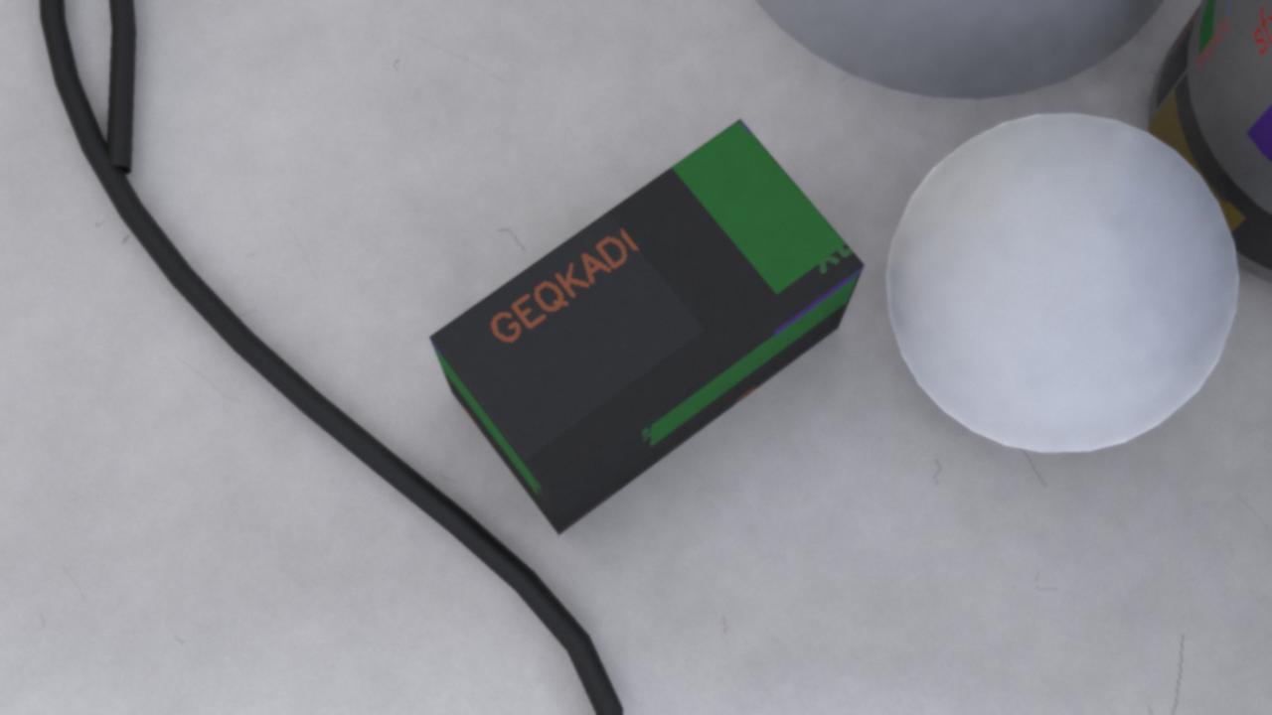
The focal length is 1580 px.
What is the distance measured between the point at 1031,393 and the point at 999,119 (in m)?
0.09

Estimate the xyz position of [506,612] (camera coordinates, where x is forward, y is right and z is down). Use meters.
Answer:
(0.326, -0.027, 0.053)

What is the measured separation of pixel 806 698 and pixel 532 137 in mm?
137

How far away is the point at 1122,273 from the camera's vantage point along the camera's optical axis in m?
0.28

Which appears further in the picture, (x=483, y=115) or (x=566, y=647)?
(x=483, y=115)

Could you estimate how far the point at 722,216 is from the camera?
30.7 cm

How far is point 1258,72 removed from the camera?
295mm

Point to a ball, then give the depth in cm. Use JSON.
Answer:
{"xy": [1062, 283], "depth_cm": 28.0}

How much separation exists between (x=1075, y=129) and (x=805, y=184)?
0.244 ft

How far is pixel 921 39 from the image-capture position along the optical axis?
0.34 metres

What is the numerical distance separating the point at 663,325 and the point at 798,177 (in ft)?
0.23

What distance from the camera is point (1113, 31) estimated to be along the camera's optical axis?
1.136 feet

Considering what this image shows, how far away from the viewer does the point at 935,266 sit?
0.962 ft

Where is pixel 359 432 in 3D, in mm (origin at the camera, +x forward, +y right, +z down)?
(332, -58, 16)

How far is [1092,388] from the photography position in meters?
0.29

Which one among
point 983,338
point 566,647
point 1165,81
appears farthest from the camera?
point 1165,81

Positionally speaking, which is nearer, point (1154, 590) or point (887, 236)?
point (1154, 590)

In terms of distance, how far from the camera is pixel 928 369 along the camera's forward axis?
0.992 feet
